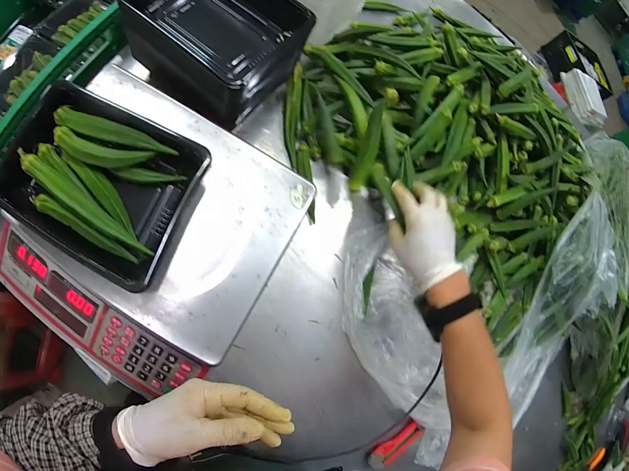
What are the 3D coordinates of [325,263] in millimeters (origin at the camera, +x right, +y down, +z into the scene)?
(15, 38, 468)

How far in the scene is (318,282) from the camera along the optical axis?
460 mm

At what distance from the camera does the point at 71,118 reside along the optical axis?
0.812 ft

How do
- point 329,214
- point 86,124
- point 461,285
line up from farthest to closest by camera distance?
point 329,214 → point 461,285 → point 86,124

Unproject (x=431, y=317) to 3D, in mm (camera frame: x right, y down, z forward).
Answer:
(142, 101, 382)

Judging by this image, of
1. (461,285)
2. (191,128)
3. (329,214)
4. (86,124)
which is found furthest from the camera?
(329,214)

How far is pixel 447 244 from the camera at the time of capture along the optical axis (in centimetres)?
39.0

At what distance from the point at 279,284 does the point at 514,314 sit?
454mm

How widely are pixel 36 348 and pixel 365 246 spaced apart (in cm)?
103.9

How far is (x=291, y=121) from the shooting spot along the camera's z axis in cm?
46.2

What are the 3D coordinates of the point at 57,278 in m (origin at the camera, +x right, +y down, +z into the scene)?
(-0.282, 0.057, 0.291)

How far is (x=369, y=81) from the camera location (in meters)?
0.45

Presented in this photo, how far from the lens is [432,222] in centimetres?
38.7

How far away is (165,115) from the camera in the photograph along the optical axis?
12.42 inches

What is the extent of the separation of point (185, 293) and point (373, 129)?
303 millimetres

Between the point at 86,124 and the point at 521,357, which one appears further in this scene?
the point at 521,357

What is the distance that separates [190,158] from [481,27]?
0.85 metres

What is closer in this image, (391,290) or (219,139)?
(219,139)

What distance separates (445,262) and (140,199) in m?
0.34

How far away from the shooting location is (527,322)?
1.638 feet

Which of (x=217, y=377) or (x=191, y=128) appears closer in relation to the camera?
(x=191, y=128)

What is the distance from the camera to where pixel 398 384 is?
45.2 cm

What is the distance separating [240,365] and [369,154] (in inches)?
12.74
